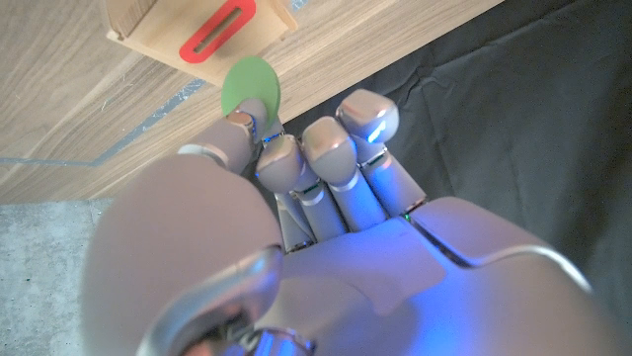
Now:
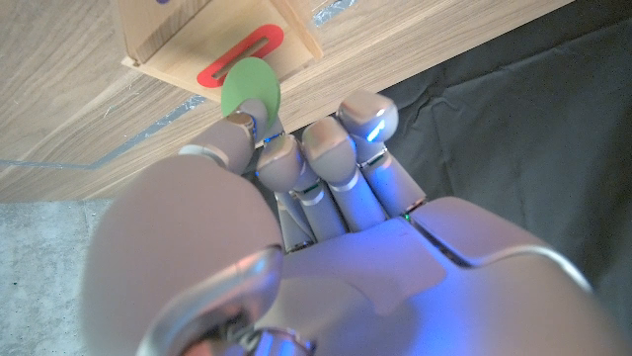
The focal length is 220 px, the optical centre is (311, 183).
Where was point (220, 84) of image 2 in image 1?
[204, 59]
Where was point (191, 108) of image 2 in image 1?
[184, 98]
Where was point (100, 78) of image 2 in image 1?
[94, 69]
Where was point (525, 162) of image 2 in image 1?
[517, 135]
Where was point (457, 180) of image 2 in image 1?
[450, 159]
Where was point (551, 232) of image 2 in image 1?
[545, 203]
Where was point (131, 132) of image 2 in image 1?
[129, 125]
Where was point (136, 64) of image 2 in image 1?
[120, 38]
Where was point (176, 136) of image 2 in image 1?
[172, 130]
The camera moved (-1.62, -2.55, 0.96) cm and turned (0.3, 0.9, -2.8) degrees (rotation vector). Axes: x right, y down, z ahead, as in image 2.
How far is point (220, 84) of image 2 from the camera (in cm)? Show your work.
Same point in image 1: (204, 59)
Lens distortion: small, but non-square pixels can throw off triangulation
Depth by eye ~ 16.3 cm
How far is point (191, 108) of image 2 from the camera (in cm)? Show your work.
Same point in image 1: (184, 98)
Lens distortion: small, but non-square pixels can throw off triangulation
Depth by eye ~ 33.5 cm
